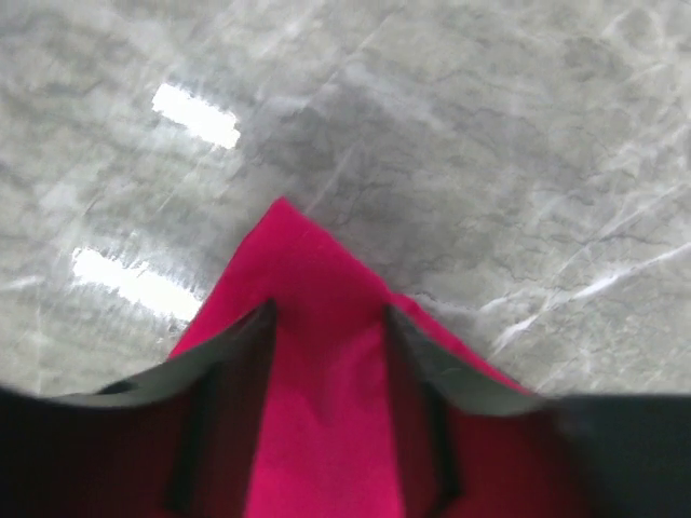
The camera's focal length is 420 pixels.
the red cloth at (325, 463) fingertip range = 0.065m
